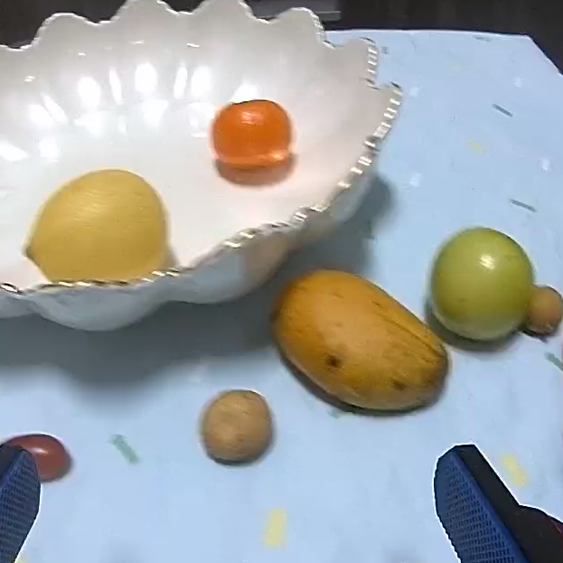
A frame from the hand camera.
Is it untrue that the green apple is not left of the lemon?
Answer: No
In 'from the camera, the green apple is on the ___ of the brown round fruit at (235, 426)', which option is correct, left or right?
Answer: Right
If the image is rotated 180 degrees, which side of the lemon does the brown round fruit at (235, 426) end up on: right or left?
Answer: Left
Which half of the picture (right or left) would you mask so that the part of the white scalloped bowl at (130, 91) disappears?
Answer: Left
